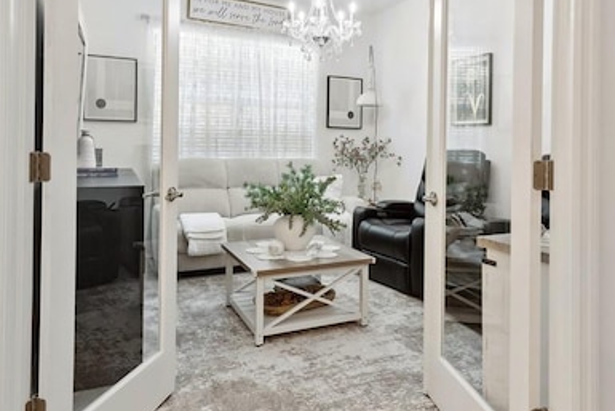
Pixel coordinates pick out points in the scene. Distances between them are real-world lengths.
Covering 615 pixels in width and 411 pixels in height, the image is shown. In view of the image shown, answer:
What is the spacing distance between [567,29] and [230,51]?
13.9 ft

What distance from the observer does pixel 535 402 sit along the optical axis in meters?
1.42

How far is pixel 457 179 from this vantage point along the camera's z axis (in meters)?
1.92

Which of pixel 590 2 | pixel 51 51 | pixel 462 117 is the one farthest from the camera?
pixel 462 117

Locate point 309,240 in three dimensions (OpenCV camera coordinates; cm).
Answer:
(1, 23, 309)

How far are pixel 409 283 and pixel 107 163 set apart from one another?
257 cm

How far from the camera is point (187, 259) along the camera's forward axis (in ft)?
13.3

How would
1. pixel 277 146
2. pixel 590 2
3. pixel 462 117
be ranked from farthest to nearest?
pixel 277 146
pixel 462 117
pixel 590 2

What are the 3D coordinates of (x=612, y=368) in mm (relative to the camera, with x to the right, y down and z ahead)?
(855, 451, 1244)

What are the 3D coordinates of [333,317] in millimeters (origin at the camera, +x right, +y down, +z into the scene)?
(175, 741, 3024)

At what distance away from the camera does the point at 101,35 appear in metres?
1.75

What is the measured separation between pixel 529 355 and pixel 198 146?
4120mm

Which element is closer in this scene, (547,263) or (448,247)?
(547,263)

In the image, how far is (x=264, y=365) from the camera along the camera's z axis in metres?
2.49

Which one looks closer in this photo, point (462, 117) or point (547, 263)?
point (547, 263)

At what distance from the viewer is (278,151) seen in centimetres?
531

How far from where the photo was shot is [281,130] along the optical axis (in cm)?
529

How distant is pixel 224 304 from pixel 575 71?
287cm

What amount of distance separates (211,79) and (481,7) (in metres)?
3.65

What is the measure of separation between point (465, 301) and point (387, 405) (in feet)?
2.05

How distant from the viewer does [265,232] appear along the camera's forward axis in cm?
439

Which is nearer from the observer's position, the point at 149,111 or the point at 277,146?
the point at 149,111

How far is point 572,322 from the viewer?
127cm
